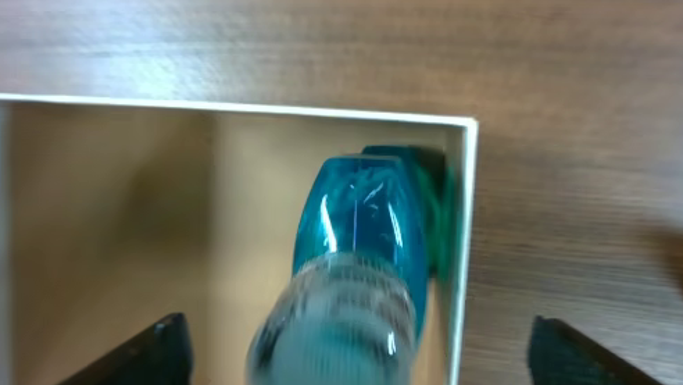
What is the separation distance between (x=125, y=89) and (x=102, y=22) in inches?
1.62

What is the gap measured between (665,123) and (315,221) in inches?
8.29

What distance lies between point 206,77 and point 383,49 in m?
0.104

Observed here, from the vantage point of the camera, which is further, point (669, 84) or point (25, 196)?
point (669, 84)

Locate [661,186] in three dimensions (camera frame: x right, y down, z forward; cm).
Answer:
(17.3, -0.3, 23.0)

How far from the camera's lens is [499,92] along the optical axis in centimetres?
23.8

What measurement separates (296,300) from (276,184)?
0.182 meters

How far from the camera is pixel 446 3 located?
0.236 metres

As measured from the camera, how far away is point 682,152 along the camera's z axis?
8.90 inches

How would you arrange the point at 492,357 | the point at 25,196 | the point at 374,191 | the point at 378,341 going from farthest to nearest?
the point at 492,357, the point at 25,196, the point at 374,191, the point at 378,341

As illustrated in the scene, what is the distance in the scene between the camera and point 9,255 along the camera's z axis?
0.193 metres

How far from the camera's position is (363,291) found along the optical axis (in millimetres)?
89

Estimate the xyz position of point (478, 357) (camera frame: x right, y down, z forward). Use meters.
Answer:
(0.080, 0.096, 0.260)

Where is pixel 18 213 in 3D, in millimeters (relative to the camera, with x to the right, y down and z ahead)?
(-133, 8, 195)

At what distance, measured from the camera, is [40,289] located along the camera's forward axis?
0.211 m

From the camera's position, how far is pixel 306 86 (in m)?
0.255

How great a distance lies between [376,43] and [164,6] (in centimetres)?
12.6

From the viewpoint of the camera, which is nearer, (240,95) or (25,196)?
(25,196)

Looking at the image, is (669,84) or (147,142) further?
(147,142)

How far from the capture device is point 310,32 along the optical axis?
25.0 centimetres

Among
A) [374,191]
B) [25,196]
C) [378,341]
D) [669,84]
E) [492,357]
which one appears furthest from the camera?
[492,357]

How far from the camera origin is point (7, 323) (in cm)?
19.7

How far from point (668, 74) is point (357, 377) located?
241 mm
